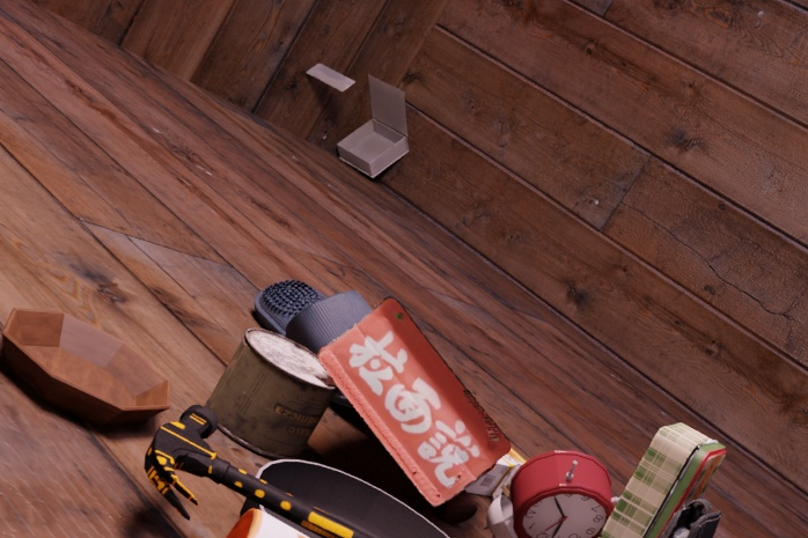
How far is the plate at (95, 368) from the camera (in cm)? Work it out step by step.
Edges: (3, 327), (166, 409)
Actual span ≈ 13.2 cm
Apparent span = √((166 - 3)² + (409 - 327)²) = 182 px
Focal length ≈ 1060 px
Distance = focal length × actual span / apparent span = 1060 × 13.2 / 182 = 76.9 cm
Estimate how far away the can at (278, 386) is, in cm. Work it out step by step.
Edges: (299, 345), (243, 447)
Actual span ≈ 9.6 cm
Apparent span = √((299 - 243)² + (447 - 345)²) = 116 px
Distance = focal length × actual span / apparent span = 1060 × 9.6 / 116 = 87.7 cm
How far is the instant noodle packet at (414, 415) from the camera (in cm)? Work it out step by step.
Edges: (352, 327), (475, 481)
Actual span ≈ 17.7 cm
Apparent span = √((475 - 352)² + (481 - 327)²) = 197 px
Distance = focal length × actual span / apparent span = 1060 × 17.7 / 197 = 95.2 cm
